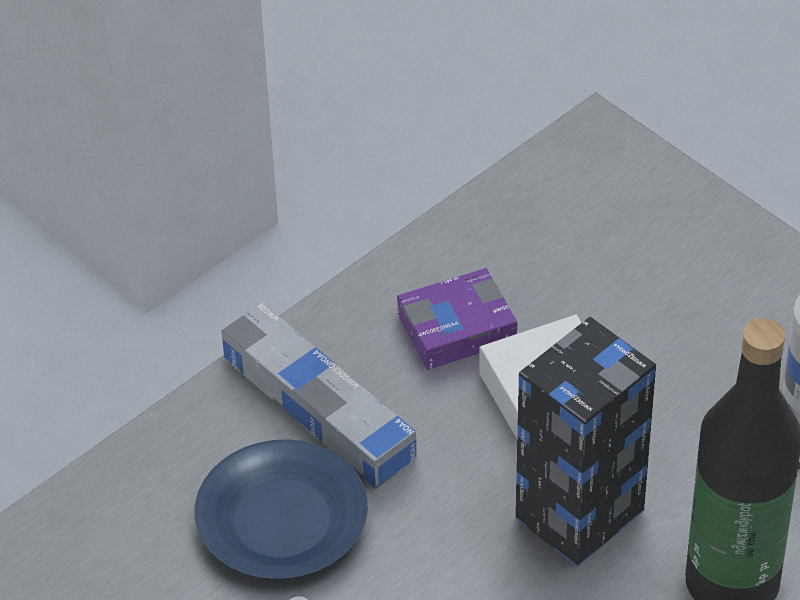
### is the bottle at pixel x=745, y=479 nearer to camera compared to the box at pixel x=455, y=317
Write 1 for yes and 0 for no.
1

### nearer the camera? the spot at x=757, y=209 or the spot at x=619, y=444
the spot at x=619, y=444

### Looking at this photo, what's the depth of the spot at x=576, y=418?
6.6 ft

